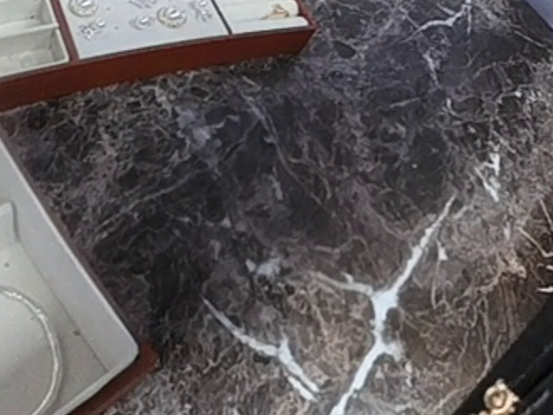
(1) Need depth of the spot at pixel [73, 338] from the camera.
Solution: 231 mm
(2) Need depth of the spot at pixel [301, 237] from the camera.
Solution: 302 mm
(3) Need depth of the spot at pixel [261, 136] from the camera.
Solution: 322 mm
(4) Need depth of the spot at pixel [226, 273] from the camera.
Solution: 276 mm
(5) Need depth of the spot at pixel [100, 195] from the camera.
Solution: 269 mm
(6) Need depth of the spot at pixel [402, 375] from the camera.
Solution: 287 mm
